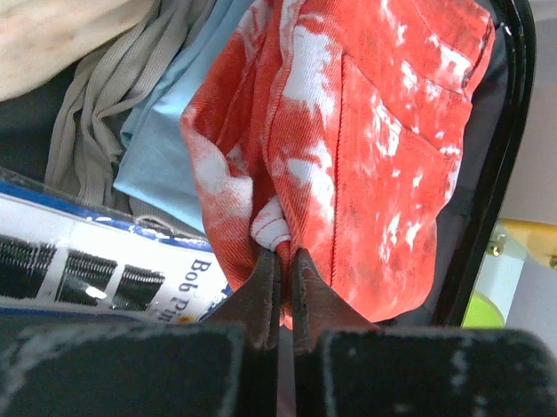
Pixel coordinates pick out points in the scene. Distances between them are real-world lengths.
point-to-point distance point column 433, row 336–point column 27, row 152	20.9 centimetres
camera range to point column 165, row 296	23.7 centimetres
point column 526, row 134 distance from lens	41.7 centimetres
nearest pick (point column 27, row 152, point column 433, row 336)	point column 433, row 336
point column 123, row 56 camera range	20.5 centimetres
